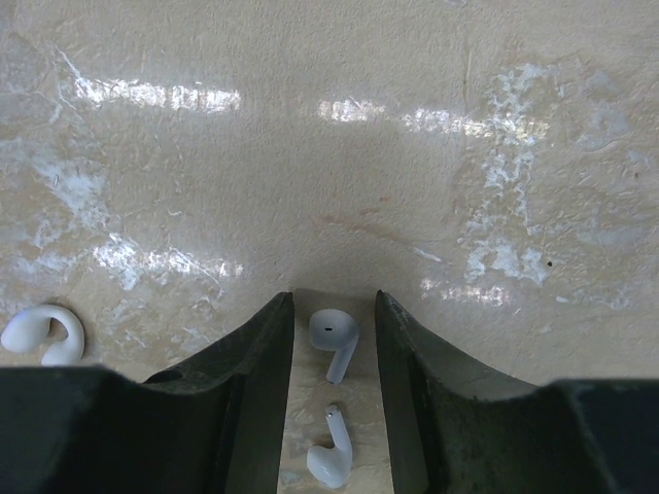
the earbud seen at column 26, row 331 left-right relation to gripper ... left
the earbud seen at column 26, row 331 depth estimate ... 0.149 m
